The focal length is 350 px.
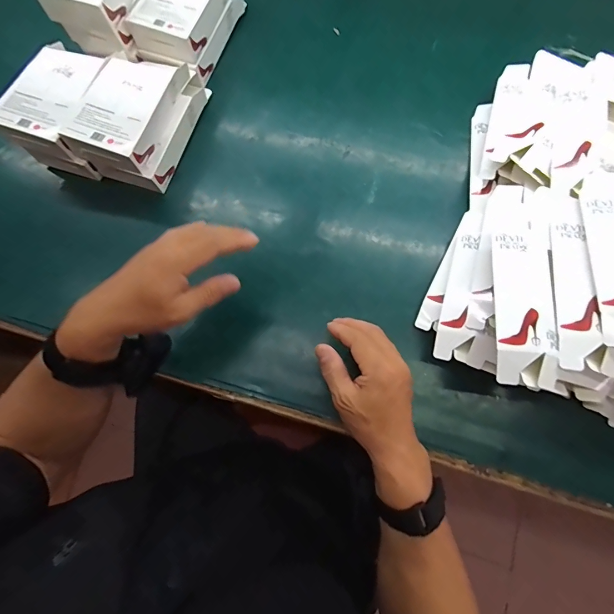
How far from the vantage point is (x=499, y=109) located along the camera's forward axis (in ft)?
1.508

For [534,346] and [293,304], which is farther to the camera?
[293,304]

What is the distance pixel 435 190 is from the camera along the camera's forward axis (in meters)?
0.475

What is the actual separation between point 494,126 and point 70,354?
550 millimetres

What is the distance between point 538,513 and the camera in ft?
4.836

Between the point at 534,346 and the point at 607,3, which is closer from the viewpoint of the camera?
the point at 534,346

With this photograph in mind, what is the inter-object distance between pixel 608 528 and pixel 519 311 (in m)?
1.506

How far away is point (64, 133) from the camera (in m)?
0.427

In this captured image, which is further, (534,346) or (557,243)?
(557,243)

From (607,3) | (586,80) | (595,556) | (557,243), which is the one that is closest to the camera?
(557,243)

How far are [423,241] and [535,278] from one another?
14.4cm

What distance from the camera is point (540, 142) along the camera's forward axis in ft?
1.336

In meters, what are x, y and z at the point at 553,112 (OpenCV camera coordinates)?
(0.309, -0.244, 0.418)

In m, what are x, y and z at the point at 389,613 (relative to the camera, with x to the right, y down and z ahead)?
(0.078, 0.284, 0.346)

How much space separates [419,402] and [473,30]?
657 mm

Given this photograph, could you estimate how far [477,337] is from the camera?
14.86 inches

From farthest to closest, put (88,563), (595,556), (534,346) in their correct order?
(595,556) → (534,346) → (88,563)

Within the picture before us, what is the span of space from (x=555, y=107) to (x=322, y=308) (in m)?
0.388

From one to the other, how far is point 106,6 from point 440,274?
1.792ft

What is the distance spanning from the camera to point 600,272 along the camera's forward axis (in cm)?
33.1

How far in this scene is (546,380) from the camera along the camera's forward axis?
31.8cm

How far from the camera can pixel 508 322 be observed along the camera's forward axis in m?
0.336

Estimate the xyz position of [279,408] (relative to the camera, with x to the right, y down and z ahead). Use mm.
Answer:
(-31, 117, 425)
